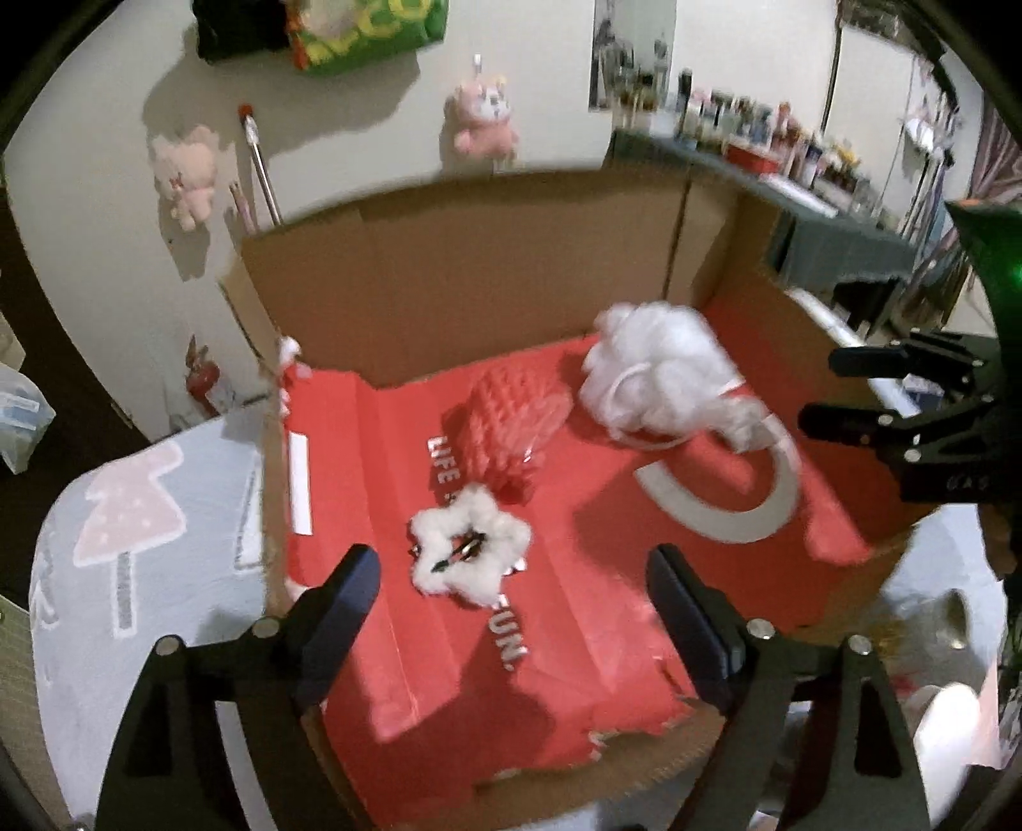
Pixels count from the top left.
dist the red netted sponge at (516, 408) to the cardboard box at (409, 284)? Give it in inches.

4.0 in

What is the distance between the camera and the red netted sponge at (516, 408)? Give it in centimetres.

19.1 cm

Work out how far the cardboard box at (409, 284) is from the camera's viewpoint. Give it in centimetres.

21.3 cm

